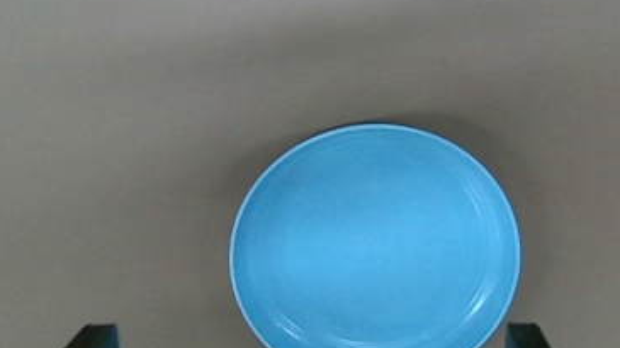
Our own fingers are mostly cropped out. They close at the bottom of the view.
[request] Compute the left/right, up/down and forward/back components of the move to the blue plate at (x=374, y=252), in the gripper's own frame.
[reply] 0.9 inches to the right, 3.1 inches down, 11.8 inches forward.
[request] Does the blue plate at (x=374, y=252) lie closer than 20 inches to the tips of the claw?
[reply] Yep.
